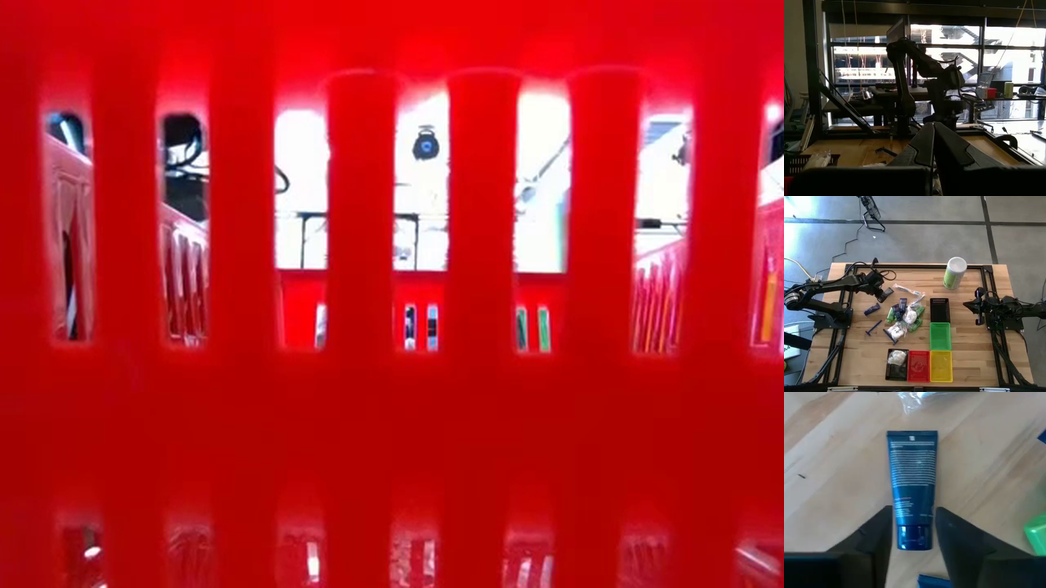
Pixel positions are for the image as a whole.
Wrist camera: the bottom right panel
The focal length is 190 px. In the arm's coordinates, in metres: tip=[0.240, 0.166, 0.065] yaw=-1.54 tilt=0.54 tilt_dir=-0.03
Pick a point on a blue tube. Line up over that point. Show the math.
Blue tube: pixel (912, 487)
Spot straight below the gripper: (909, 518)
Offset right in the image ≈ 0.002 m
Offset up in the image ≈ 0.024 m
Image right, in the arm's axes = (cos(yaw), sin(yaw)) = (cos(-1.54), sin(-1.54)) = (0.031, -1.000)
Image up, in the arm's axes = (-sin(yaw), cos(yaw)) = (1.000, 0.031)
Move = offset right × image right + offset up × image up = 0.002 × (0.031, -1.000) + 0.024 × (1.000, 0.031) = (0.024, -0.001) m
Target = tip + move = (0.240, 0.166) + (0.024, -0.001) = (0.264, 0.165) m
Distance to move = √(0.024² + (-0.001)²) = 0.024 m
Lined up before the move (within 0.02 m)? 0.024 ≥ 0.02, so no
